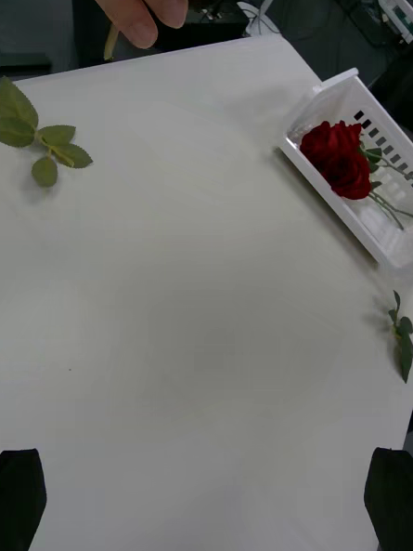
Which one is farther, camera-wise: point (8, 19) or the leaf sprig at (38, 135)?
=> Point (8, 19)
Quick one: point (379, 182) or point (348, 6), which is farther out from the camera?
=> Point (348, 6)
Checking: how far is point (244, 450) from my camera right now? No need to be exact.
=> 40 cm
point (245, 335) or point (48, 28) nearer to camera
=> Point (245, 335)
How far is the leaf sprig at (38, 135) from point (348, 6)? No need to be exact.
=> 448 cm
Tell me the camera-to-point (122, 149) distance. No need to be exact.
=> 49 cm
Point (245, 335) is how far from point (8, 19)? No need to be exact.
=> 189 cm
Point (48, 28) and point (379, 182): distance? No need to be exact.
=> 174 cm
